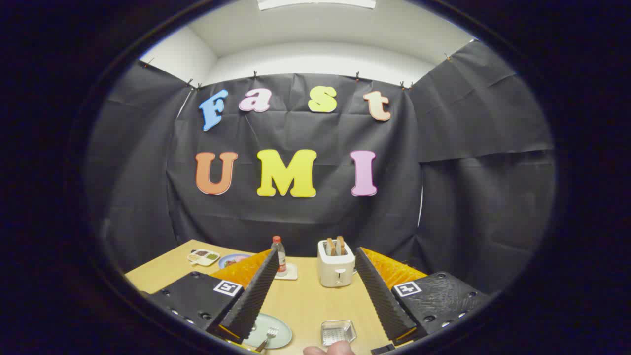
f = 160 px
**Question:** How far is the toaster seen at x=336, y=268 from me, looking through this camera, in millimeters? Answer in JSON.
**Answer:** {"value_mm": 464}

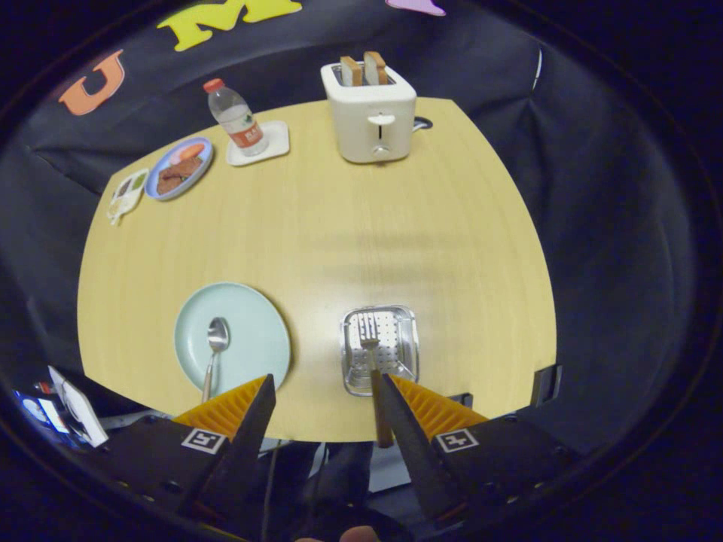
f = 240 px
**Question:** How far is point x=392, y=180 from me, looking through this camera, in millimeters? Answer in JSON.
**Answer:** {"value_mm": 388}

